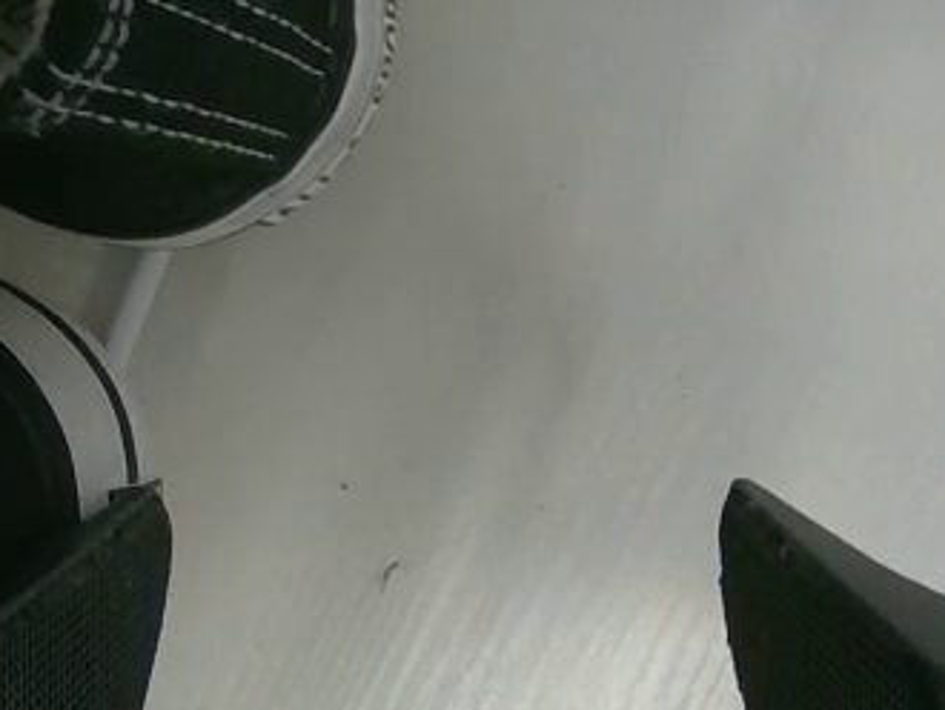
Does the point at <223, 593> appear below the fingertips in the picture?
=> Yes
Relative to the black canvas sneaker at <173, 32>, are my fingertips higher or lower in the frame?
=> Lower
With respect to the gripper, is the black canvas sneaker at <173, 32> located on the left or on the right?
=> Left
